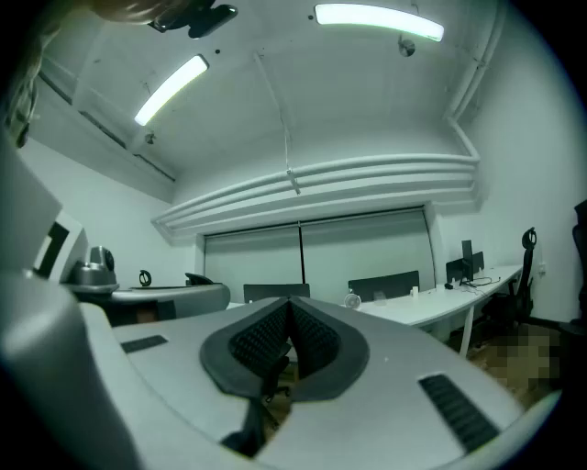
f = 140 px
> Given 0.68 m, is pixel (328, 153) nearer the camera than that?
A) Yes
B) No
B
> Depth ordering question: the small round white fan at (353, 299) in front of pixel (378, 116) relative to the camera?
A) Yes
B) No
A
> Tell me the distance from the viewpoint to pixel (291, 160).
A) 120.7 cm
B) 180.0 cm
B
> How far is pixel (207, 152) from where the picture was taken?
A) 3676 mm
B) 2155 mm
B
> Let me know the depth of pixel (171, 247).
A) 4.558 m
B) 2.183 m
B
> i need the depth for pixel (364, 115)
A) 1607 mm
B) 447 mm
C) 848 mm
A
